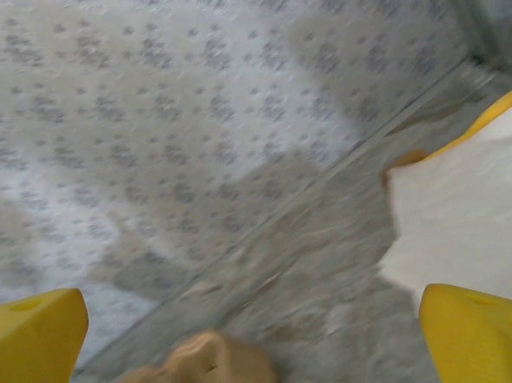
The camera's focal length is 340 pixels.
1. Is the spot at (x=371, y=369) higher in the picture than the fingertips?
no
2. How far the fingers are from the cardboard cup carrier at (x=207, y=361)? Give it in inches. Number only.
16.3
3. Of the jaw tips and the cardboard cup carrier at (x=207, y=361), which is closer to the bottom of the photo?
the cardboard cup carrier at (x=207, y=361)
